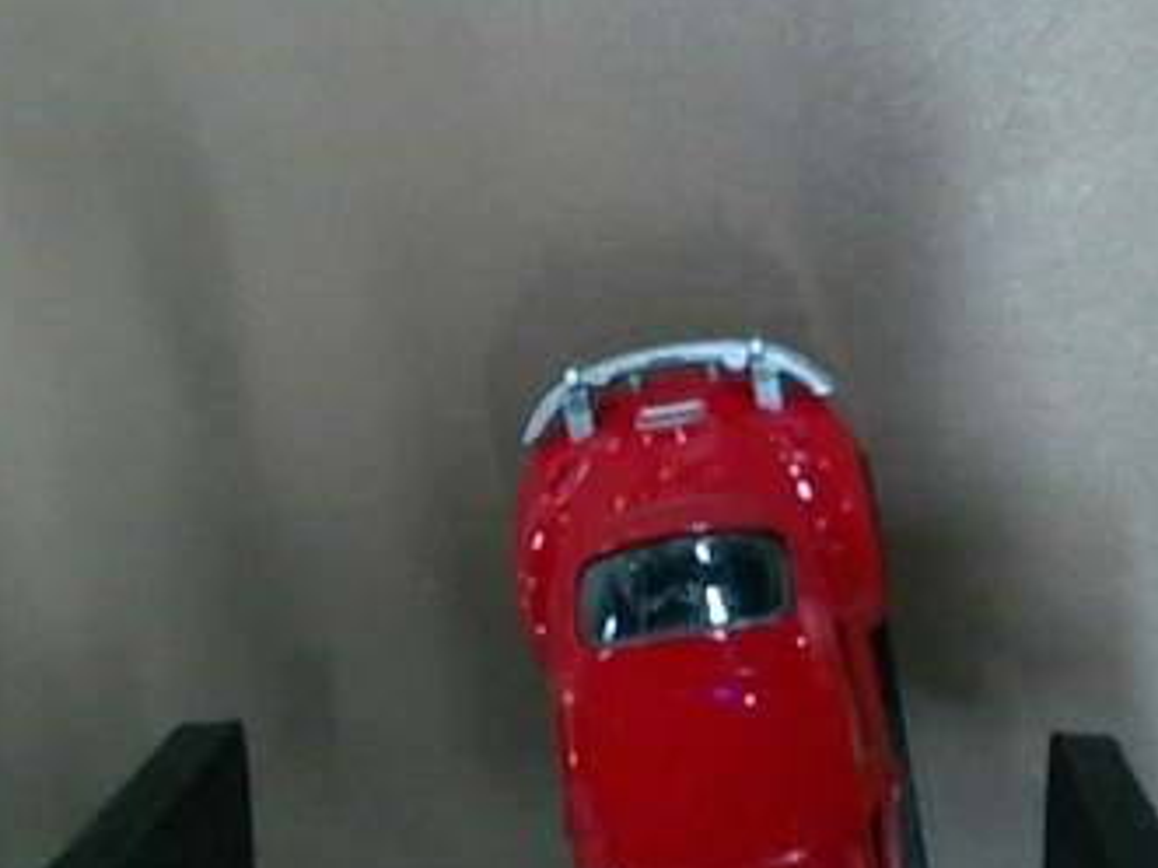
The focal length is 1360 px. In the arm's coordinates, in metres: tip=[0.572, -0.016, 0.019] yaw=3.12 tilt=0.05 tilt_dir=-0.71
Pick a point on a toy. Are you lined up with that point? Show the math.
Toy: at (725, 775)
Where the gripper would land: (661, 767)
Error right in the image ≈ 0.009 m
Error up in the image ≈ 0.010 m
Image right, in the arm's axes = (cos(yaw), sin(yaw)) = (cos(3.12), sin(3.12)) = (-1.000, 0.022)
Image up, in the arm's axes = (-sin(yaw), cos(yaw)) = (-0.022, -1.000)
Move = error right × image right + error up × image up = 0.009 × (-1.000, 0.022) + 0.010 × (-0.022, -1.000) = (-0.009, -0.010) m
New position = tip + move = (0.572, -0.016) + (-0.009, -0.010) = (0.563, -0.026) m
Length of the move = √((-0.009)² + (-0.010)²) = 0.013 m
Lined up (within 0.02 m)? 0.013 < 0.02, so yes
